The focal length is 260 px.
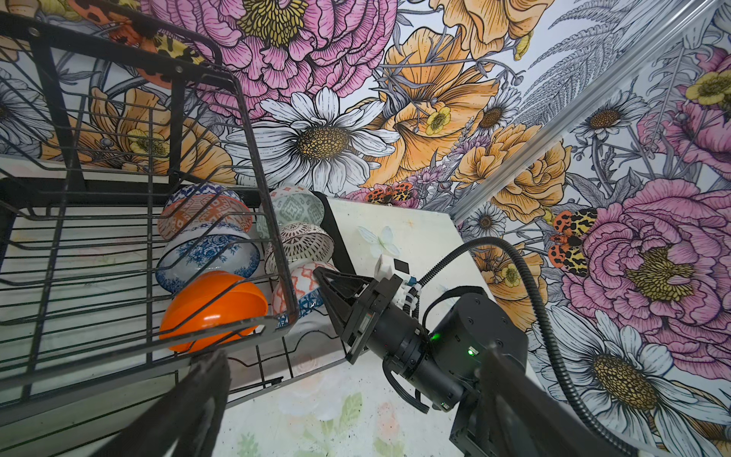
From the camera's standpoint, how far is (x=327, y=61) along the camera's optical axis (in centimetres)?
40.0

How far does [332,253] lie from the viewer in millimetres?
488

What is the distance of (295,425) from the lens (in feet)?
1.103

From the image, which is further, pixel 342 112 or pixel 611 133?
pixel 611 133

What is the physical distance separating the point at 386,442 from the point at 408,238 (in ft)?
1.361

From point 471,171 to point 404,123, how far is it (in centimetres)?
32.4

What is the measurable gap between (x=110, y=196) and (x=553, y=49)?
2.593 feet

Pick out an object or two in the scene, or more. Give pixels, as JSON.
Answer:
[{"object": "lattice bowl", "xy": [299, 241]}]

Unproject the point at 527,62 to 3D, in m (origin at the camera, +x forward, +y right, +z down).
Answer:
(0.511, 0.340, -0.296)

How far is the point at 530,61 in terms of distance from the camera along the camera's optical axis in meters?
0.512

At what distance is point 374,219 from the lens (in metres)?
0.661

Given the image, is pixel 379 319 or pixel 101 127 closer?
pixel 379 319

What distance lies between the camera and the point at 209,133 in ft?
1.417

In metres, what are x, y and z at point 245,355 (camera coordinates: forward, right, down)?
(0.335, -0.147, 0.164)

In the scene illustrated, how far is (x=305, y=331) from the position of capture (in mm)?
393

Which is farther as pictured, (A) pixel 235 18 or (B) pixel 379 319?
(A) pixel 235 18

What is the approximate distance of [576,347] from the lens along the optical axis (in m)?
0.625

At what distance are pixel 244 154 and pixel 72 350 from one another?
338 millimetres
